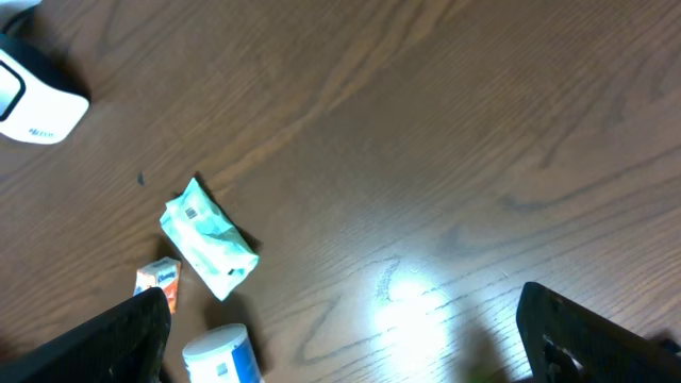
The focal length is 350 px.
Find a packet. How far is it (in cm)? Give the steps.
Pixel: (206, 238)
Edges: (176, 199), (240, 281)
Apparent size = sqrt((240 - 176)**2 + (281 - 199)**2) = 104 px
Real size ~ 12.8 cm
Distance = focal length * real size / apparent size = 350 * 12.8 / 104 = 43.1 cm
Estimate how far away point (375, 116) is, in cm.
37.2
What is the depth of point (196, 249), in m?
0.417
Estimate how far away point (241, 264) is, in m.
0.408
